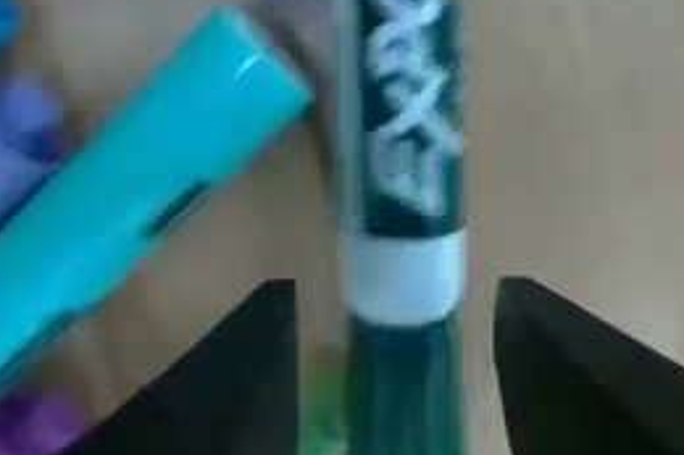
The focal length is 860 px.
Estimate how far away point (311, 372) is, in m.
0.135
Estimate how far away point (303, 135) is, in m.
0.127
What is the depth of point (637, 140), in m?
0.123
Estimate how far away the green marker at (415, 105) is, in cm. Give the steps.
Real size ≈ 1.5 cm
Edges: (340, 105), (461, 105)
Size in pixels = 461 - 340 = 121 px
Depth = focal length × real size / size in pixels = 860 × 1.5 / 121 = 10.7 cm
